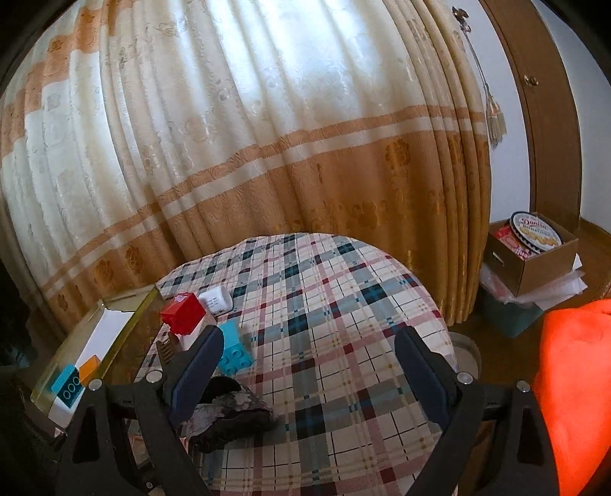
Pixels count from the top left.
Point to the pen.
I don't see a pen.
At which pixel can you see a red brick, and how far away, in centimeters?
(183, 313), 22.8 cm
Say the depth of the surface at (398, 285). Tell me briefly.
Roughly 22.5 cm.
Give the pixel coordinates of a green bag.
This photo doesn't show any green bag.
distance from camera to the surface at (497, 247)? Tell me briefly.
62.0 cm, roughly.
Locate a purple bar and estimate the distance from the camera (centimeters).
I can't spot any purple bar.
